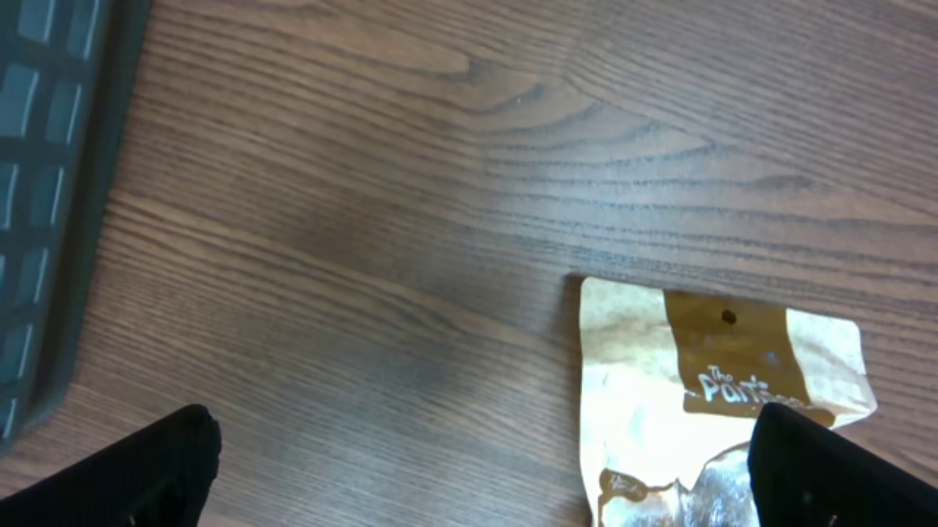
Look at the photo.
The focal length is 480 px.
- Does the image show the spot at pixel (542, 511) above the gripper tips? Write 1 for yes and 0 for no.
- 0.
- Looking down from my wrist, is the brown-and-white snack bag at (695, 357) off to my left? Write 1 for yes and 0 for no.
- 0
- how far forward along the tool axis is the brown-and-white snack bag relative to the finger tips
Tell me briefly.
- Estimated 124 millimetres.
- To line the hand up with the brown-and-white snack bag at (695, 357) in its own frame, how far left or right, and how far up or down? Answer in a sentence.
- It's 113 millimetres right and 75 millimetres down in the gripper's frame.
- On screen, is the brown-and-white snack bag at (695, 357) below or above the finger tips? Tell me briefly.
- In the camera image, the brown-and-white snack bag at (695, 357) is above the finger tips.
